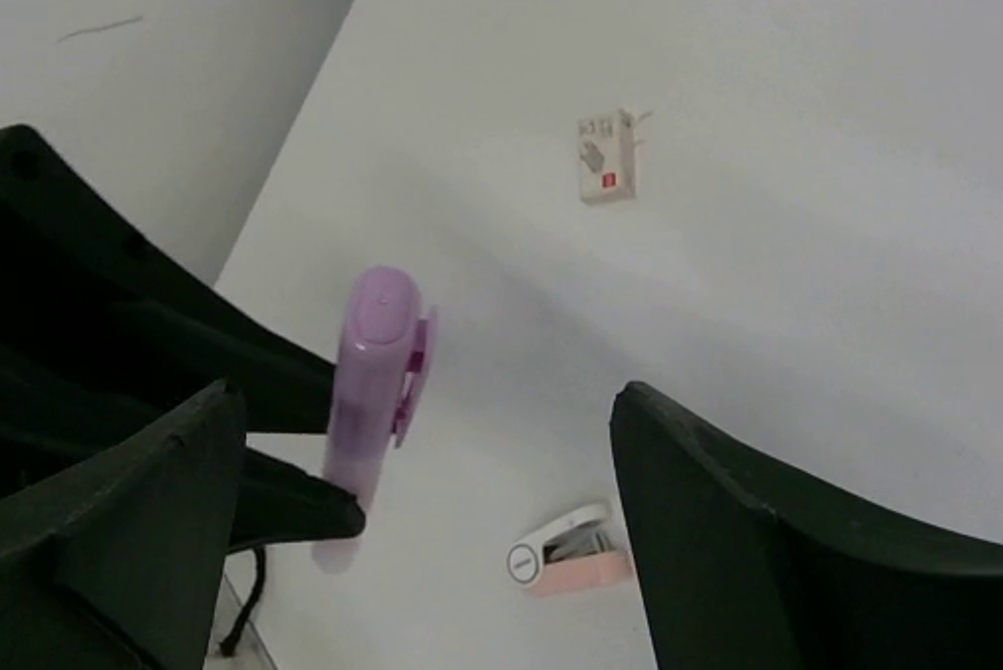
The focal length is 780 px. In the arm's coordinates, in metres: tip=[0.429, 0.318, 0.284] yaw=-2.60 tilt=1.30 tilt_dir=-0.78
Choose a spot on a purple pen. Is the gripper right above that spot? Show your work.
Purple pen: pixel (386, 336)
Spot straight below the gripper: (864, 487)
Offset right in the image: about -0.003 m
Offset up in the image: about 0.010 m
Image right, in the arm's axes = (cos(yaw), sin(yaw)) = (cos(-2.60), sin(-2.60)) = (-0.857, -0.516)
Image up, in the arm's axes = (-sin(yaw), cos(yaw)) = (0.516, -0.857)
Move = offset right * image right + offset up * image up = -0.003 * (-0.857, -0.516) + 0.010 * (0.516, -0.857) = (0.008, -0.007) m
New position = tip + move = (0.429, 0.318) + (0.008, -0.007) = (0.437, 0.311) m
Distance to move = sqrt(0.008^2 + (-0.007)^2) = 0.011 m
Lined up (within 0.02 m)? 0.011 < 0.02, so yes
